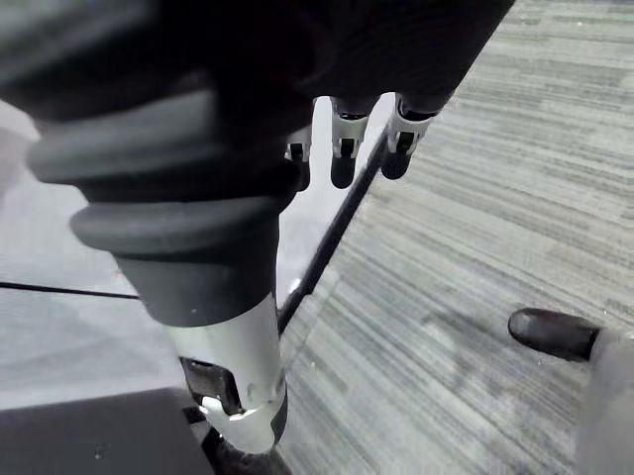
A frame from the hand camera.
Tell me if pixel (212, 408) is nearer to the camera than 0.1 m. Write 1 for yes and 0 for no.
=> 1
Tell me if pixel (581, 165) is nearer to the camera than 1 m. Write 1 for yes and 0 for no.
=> 1
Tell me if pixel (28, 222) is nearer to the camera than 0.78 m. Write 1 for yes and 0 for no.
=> 1
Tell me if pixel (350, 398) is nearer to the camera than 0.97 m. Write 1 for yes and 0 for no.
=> 1
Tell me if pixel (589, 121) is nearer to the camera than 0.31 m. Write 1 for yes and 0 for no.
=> 0
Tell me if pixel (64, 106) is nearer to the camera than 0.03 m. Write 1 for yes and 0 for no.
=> 0
